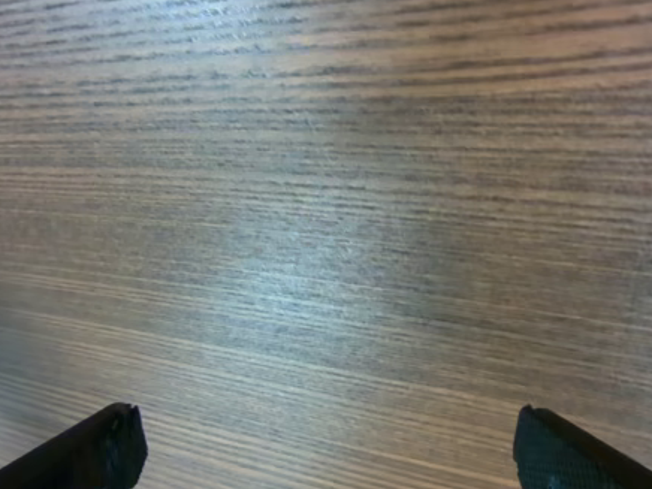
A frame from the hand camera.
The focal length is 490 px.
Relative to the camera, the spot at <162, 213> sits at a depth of 14.6 centimetres.
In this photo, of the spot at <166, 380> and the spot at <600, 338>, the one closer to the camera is the spot at <600, 338>.
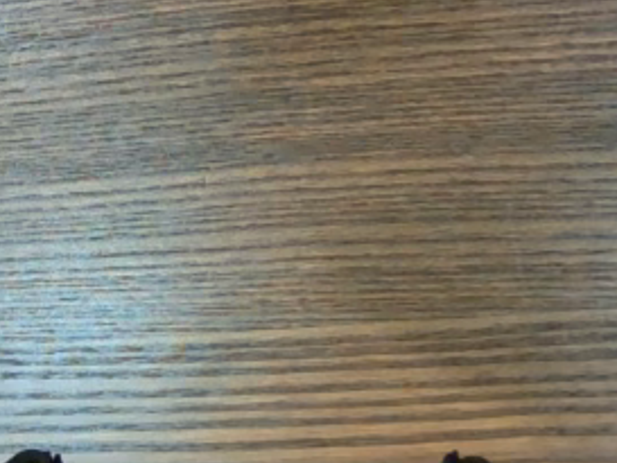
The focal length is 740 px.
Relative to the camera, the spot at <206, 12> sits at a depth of 12.0 centimetres.
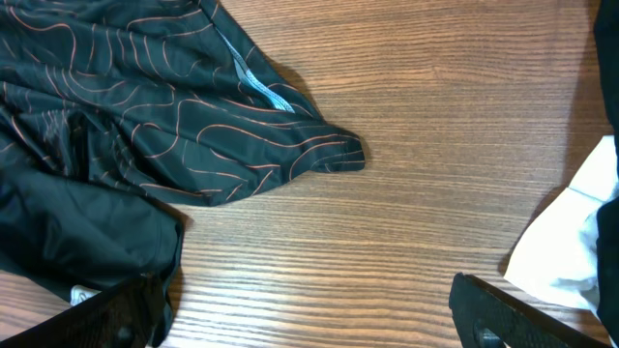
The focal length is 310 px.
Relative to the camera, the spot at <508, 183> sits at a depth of 22.2 centimetres.
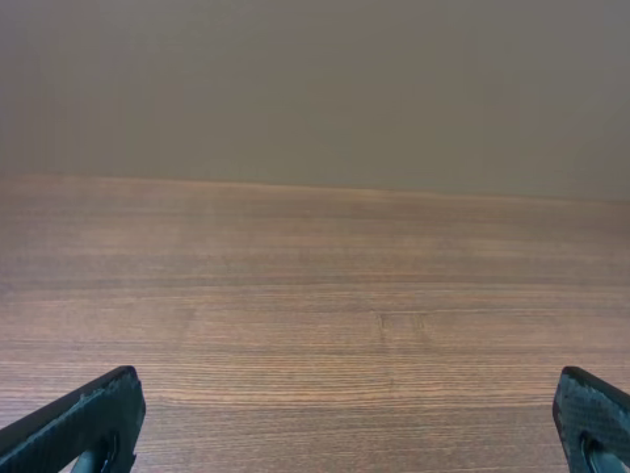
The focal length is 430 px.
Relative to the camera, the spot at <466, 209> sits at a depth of 58.3 centimetres.
